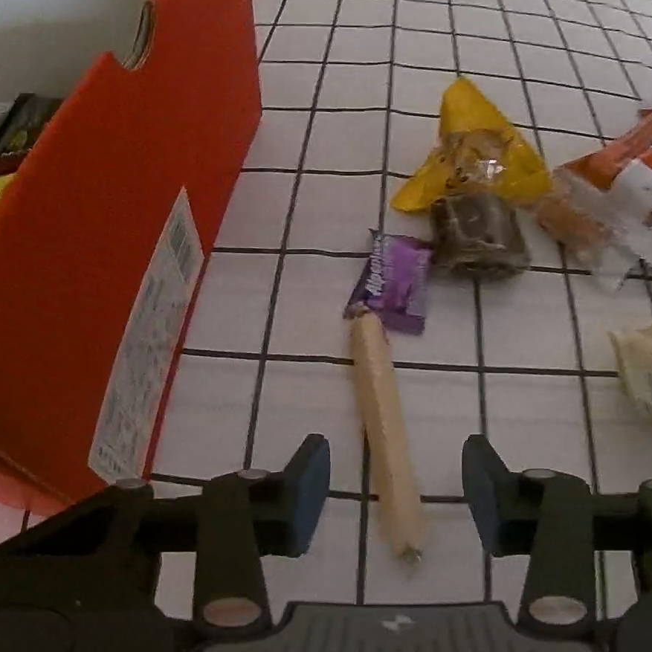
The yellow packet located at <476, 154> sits 20.5cm from the camera.
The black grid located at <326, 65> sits 27.9cm from the camera.
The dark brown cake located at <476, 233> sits 18.7cm from the camera.
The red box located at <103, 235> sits 11.7cm from the camera.
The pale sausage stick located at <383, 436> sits 16.3cm from the camera.
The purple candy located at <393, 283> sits 19.3cm from the camera.
